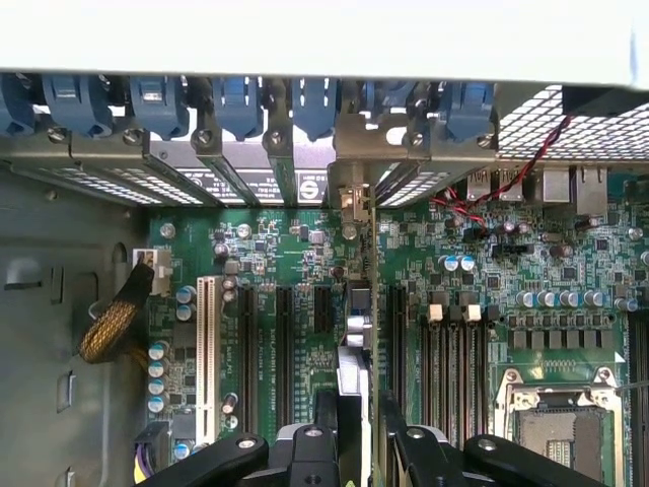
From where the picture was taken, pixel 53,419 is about 0.148 m away.
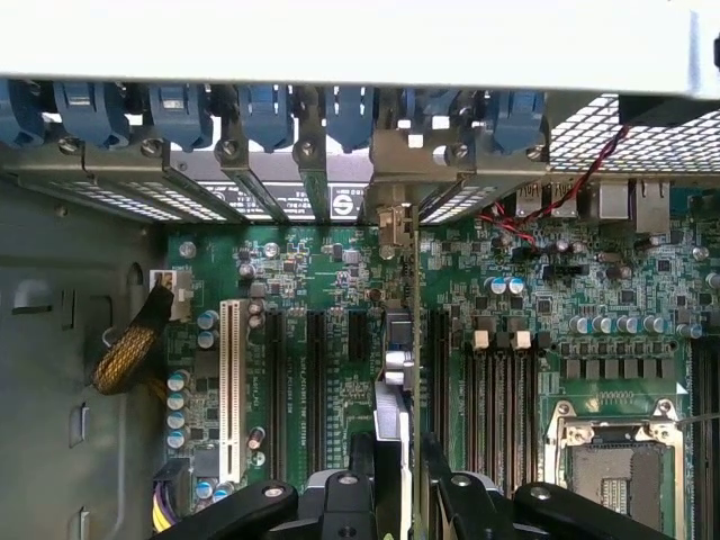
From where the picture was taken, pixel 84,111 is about 0.099 m away.
